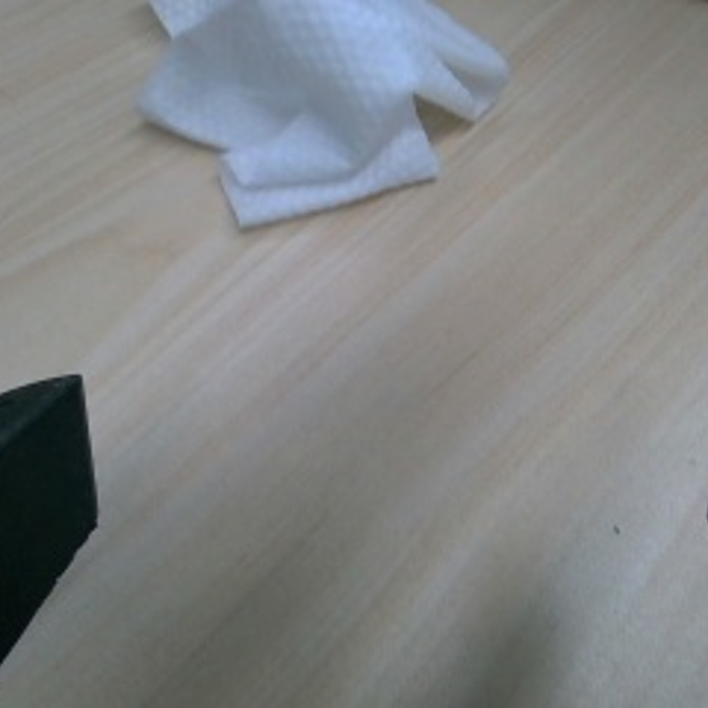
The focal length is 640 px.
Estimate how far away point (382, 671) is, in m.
0.121
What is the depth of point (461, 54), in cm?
17.5
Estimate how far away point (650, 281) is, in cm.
16.9
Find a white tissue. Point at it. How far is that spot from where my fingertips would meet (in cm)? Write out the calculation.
Where the fingertips would meet: pixel (399, 396), depth: about 11.4 cm
White tissue: pixel (287, 84), depth: about 16.7 cm
Forward = object depth - fingertip depth = 16.7 - 11.4 = 5.3 cm
Right of the fingertips: about -2.5 cm
Down from the fingertips: about -7.8 cm
Distance = sqrt(forward^2 + right^2 + down^2) = sqrt(5.3^2 + (-2.5)^2 + (-7.8)^2) = 9.8 cm
